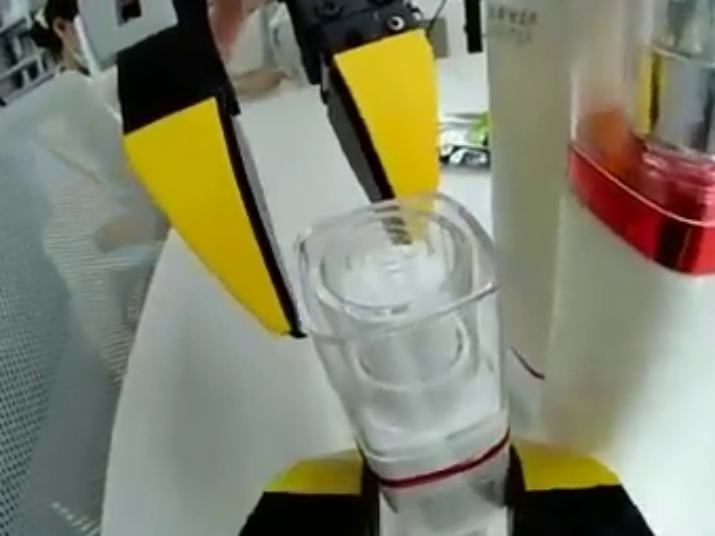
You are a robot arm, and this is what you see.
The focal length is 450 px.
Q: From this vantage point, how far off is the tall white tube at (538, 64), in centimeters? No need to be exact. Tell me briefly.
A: The depth of the tall white tube at (538, 64) is 9 centimeters.
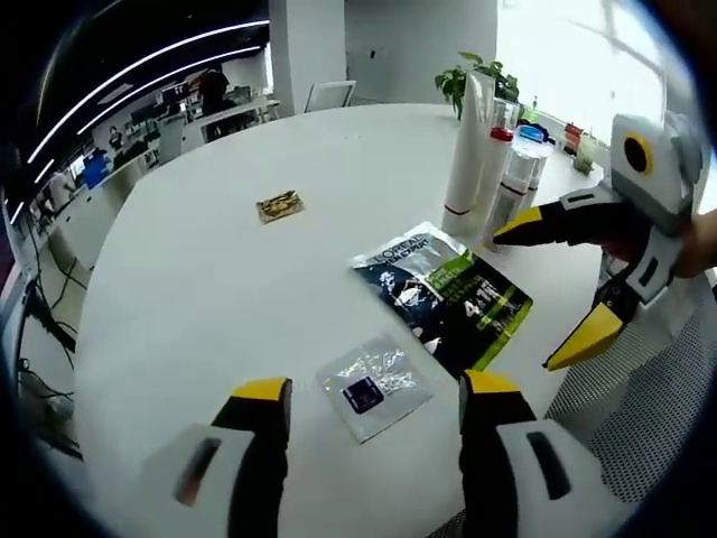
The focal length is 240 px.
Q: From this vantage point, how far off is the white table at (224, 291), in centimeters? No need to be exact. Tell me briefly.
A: The depth of the white table at (224, 291) is 22 centimeters.
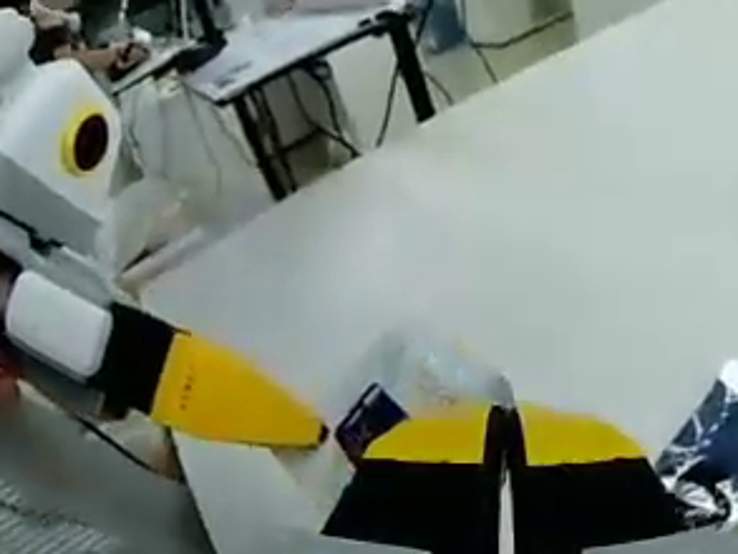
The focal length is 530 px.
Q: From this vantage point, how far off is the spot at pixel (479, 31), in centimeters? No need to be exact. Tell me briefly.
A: The depth of the spot at pixel (479, 31) is 338 centimeters.
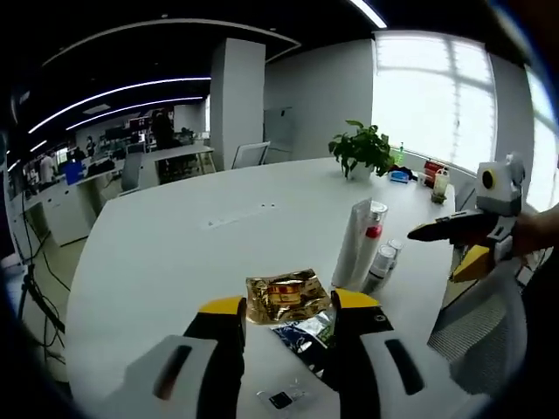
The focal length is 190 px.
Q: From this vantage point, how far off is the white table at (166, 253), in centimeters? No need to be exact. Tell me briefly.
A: The depth of the white table at (166, 253) is 39 centimeters.
